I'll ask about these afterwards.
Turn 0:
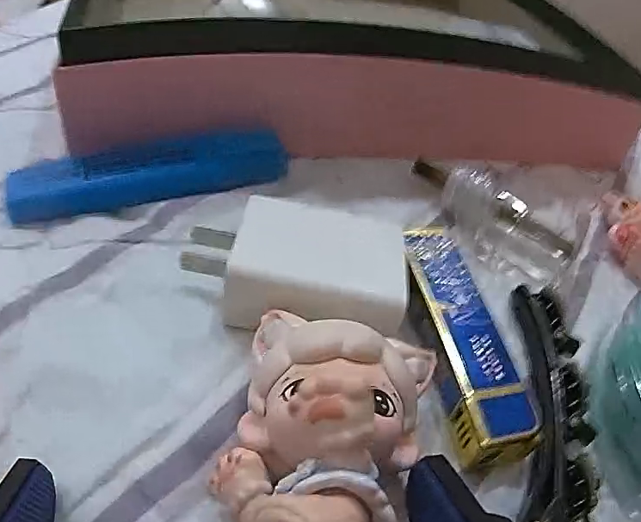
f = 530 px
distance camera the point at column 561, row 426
115 mm from the camera.
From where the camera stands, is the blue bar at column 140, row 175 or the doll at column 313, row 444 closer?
It's the doll.
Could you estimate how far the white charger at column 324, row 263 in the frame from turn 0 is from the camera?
Looks like 124 mm.
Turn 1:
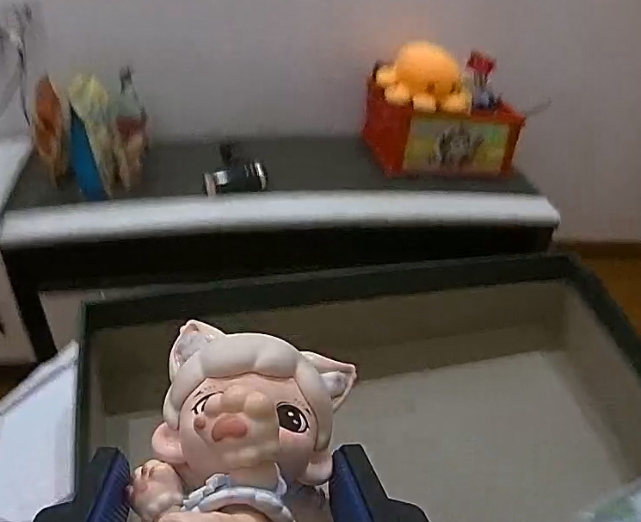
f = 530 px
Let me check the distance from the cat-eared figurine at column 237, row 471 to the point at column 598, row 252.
About 1666 mm.
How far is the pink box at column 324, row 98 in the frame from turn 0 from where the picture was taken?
The camera is 172 mm from the pink box at column 324, row 98 in the frame from turn 0.
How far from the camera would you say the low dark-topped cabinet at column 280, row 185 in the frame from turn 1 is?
It's roughly 917 mm from the lens.
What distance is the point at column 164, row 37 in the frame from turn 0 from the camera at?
It's about 144 mm away.
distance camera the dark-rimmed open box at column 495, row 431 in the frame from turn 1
Roughly 220 mm.
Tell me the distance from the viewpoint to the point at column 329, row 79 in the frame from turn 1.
Maybe 1013 mm.
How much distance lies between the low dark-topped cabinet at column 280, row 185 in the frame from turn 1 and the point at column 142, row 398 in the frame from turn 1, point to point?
Roughly 733 mm.
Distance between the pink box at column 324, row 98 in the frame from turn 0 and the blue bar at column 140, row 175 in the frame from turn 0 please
Close to 66 mm.
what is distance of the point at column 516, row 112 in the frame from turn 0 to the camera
It's about 197 mm away.
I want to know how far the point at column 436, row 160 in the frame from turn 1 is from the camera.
I'd say 1001 mm.
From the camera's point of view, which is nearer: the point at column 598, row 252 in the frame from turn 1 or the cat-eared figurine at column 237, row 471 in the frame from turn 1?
The cat-eared figurine at column 237, row 471 in the frame from turn 1, it seems.
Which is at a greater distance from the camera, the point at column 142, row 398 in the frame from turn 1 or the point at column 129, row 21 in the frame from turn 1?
My answer is the point at column 129, row 21 in the frame from turn 1.
